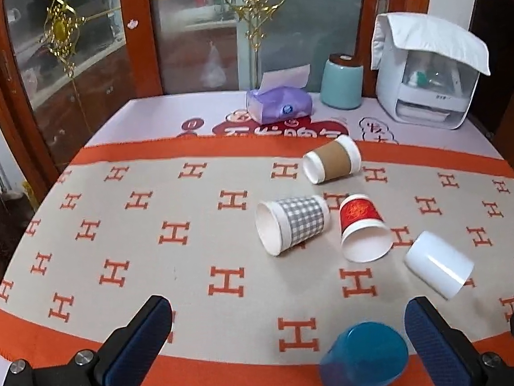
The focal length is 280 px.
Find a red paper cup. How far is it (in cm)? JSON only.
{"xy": [365, 233], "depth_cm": 35.4}
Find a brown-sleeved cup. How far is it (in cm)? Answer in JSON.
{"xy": [335, 159], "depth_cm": 44.7}
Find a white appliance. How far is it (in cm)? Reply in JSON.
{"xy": [430, 63], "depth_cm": 54.5}
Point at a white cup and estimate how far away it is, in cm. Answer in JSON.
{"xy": [433, 259], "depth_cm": 32.5}
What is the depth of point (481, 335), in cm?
29.3
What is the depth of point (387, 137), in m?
0.601
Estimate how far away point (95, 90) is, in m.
0.785
